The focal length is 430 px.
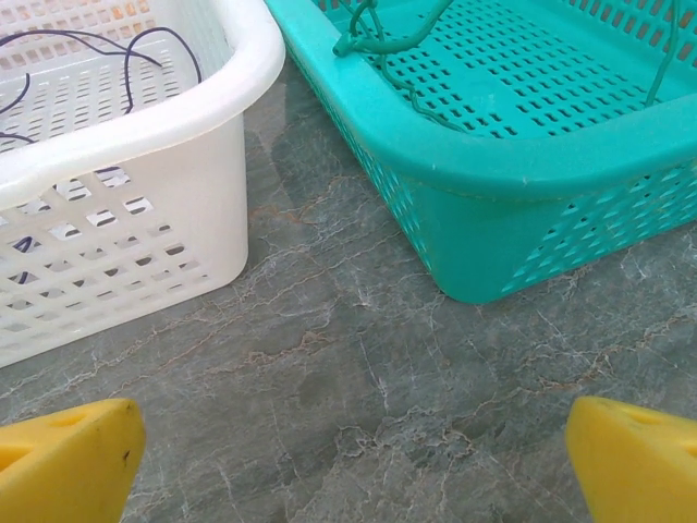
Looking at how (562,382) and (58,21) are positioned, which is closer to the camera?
(562,382)

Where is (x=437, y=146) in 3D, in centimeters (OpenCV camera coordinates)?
(1.5, -2.0, 7.8)

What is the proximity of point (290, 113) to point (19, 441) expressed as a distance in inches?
9.55

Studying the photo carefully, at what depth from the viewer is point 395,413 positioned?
15.2 centimetres

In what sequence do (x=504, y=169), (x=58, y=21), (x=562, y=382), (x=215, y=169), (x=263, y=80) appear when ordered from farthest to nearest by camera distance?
(x=58, y=21) → (x=562, y=382) → (x=215, y=169) → (x=263, y=80) → (x=504, y=169)

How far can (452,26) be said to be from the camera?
1.084 feet

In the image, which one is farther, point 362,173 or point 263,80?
point 362,173

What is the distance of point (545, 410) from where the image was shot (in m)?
0.15

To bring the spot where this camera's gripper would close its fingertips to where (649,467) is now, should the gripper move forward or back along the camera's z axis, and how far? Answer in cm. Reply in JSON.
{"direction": "back", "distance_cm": 2.4}

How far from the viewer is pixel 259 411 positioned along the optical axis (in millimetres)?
158

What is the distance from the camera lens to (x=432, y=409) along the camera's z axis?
0.498 ft

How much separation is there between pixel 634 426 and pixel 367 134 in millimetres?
73

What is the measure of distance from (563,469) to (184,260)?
0.481 ft

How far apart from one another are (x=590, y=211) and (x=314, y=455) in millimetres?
118

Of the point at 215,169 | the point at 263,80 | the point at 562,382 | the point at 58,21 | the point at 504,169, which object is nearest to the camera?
the point at 504,169

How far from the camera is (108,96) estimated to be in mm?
308

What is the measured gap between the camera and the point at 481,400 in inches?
5.99

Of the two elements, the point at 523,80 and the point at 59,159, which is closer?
the point at 59,159

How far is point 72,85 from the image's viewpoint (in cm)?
32.4

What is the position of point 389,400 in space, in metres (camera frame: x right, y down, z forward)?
(0.013, 0.052, 0.155)

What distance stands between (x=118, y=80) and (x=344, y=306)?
274 millimetres

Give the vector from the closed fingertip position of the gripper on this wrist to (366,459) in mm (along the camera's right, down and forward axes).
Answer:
(4, 33, 50)

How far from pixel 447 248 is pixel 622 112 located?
183 mm

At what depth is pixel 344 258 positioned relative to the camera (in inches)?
7.83

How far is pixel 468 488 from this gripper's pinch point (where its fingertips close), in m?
0.07

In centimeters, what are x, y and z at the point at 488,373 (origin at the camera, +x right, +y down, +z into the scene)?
(5.0, 4.3, 15.8)

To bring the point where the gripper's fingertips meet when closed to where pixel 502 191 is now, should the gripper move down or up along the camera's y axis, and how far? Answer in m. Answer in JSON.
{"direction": "up", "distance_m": 0.047}
